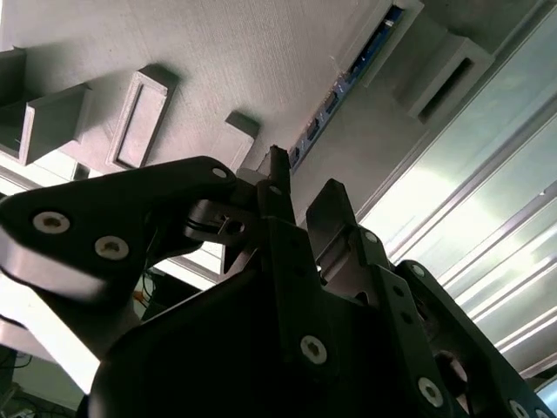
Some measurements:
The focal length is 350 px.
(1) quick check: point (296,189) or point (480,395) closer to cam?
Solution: Point (480,395)
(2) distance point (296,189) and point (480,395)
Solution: 13 cm
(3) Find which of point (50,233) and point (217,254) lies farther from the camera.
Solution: Point (217,254)
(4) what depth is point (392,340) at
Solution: 8 cm
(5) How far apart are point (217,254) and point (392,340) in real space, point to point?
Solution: 17 cm
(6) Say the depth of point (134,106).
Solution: 17 cm
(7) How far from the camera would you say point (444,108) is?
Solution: 14 cm
